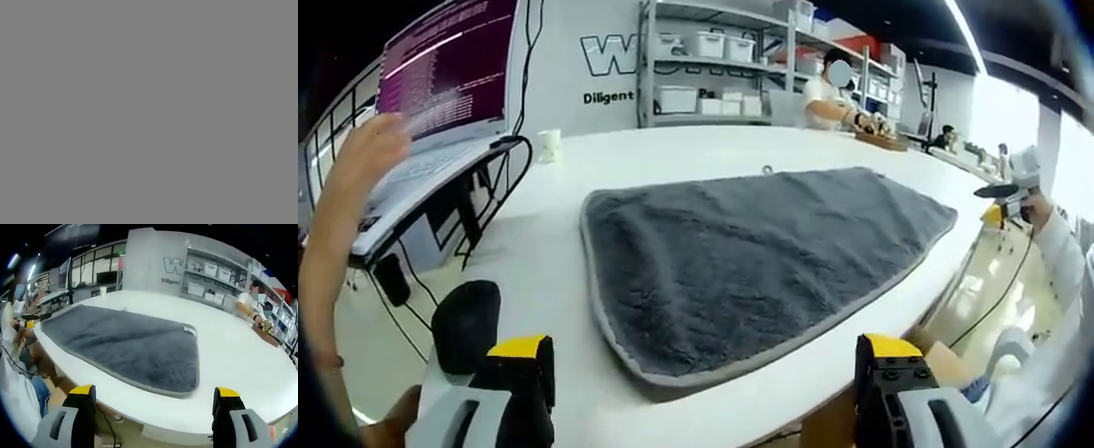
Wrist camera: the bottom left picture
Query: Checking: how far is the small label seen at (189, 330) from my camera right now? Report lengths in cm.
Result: 38 cm
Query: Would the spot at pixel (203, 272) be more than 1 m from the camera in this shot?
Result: yes
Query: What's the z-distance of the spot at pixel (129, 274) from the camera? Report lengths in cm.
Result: 258 cm
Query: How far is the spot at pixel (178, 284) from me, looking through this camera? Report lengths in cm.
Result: 244 cm
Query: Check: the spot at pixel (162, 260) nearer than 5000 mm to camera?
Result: yes
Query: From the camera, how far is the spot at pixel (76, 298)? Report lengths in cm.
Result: 205 cm
